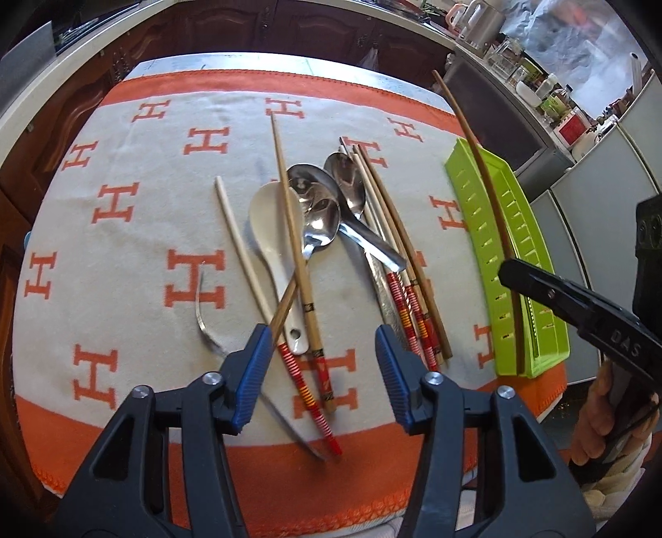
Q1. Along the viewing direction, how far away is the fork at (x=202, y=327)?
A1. 152mm or so.

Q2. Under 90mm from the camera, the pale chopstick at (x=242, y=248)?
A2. Nope.

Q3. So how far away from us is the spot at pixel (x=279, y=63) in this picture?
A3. I'd say 336mm.

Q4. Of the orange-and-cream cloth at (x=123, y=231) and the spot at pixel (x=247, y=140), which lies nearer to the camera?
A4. Pretty sure it's the orange-and-cream cloth at (x=123, y=231).

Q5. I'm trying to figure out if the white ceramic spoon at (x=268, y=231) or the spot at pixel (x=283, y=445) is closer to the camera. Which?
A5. The spot at pixel (x=283, y=445) is nearer.

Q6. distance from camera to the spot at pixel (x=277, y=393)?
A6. 148mm or so.

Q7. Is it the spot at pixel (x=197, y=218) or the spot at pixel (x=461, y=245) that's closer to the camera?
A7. It looks like the spot at pixel (x=197, y=218) is nearer.

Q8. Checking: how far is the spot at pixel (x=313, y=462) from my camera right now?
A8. Its depth is about 132mm.

